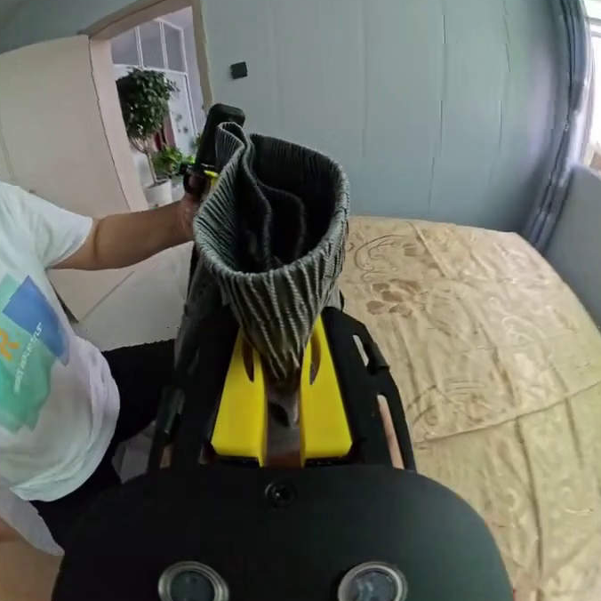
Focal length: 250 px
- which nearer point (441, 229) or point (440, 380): point (440, 380)
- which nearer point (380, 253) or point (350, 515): point (350, 515)
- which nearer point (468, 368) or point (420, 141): point (468, 368)
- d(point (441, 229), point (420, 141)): 93 centimetres
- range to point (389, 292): 107 centimetres
